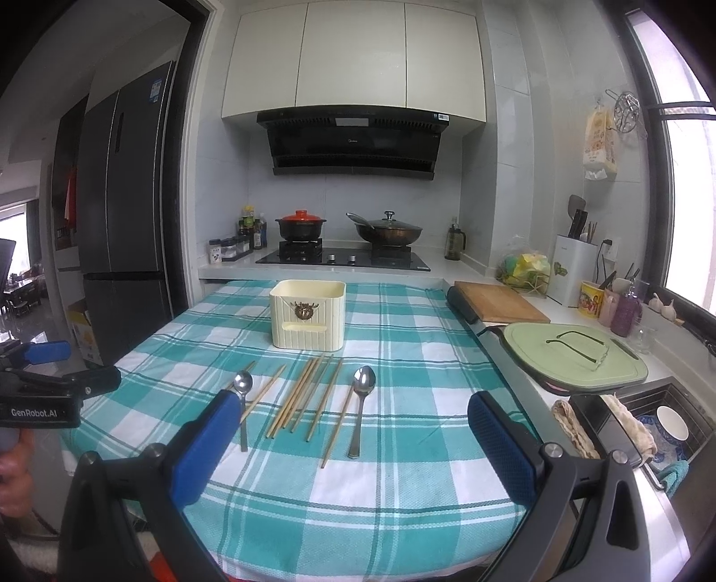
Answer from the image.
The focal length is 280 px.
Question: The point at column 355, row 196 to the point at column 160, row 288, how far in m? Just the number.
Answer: 1.122

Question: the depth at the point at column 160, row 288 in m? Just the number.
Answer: 1.025

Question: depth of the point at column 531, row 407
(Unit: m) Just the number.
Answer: 0.364

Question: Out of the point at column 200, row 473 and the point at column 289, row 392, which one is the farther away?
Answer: point at column 289, row 392

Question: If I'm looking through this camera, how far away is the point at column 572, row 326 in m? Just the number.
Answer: 0.561

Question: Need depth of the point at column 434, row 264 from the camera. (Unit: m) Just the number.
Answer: 1.254

